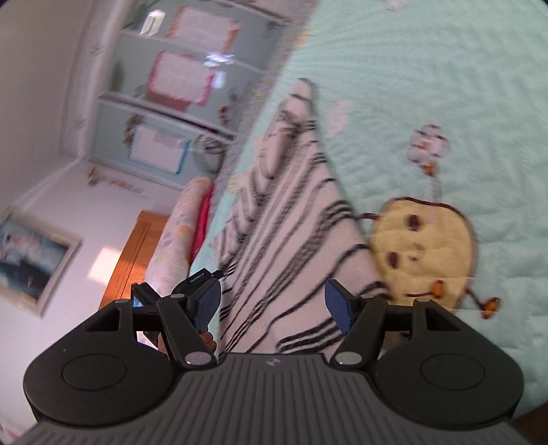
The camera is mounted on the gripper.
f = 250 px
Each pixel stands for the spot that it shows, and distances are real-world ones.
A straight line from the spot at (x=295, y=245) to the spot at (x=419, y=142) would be 6.0 inches long.
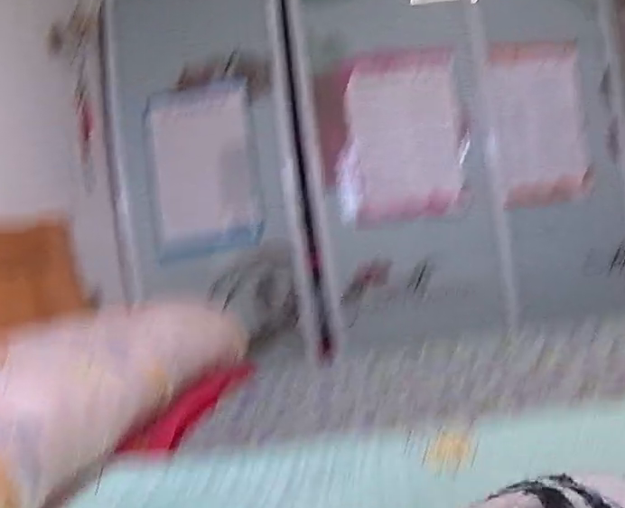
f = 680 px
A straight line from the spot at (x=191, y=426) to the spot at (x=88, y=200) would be 55.5 inches long.
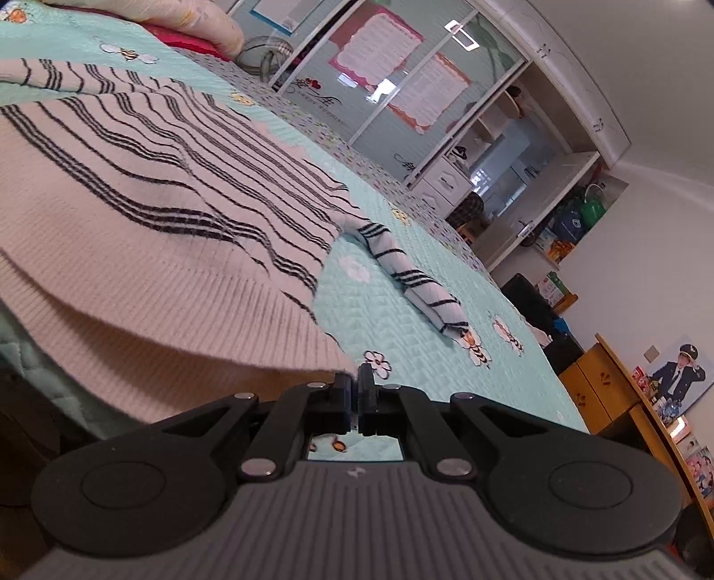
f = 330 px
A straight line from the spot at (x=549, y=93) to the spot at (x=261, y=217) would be 118.5 inches long.
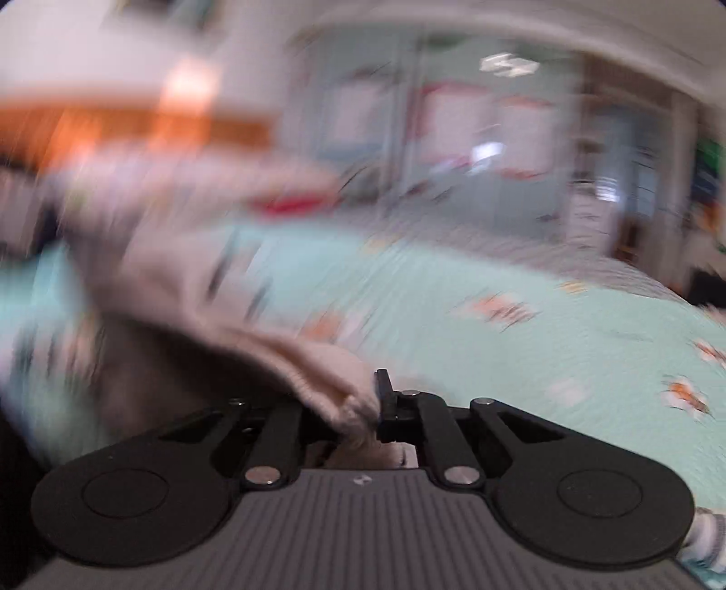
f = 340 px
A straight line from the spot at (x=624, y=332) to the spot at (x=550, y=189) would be 80.1 inches long.
